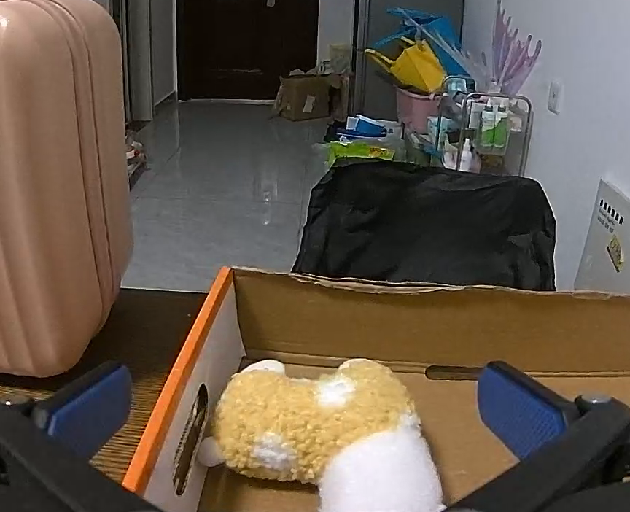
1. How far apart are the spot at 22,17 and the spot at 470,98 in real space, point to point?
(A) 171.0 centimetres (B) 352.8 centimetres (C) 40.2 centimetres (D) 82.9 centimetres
A
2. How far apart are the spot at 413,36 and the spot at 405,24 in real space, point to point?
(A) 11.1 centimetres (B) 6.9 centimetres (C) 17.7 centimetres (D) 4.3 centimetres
B
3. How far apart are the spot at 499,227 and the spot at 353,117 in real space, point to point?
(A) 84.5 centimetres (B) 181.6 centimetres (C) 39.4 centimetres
B
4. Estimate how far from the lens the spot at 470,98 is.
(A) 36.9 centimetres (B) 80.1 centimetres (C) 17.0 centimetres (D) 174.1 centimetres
D
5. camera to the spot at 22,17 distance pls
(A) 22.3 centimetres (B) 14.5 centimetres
A
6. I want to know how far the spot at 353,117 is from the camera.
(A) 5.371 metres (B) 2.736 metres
B
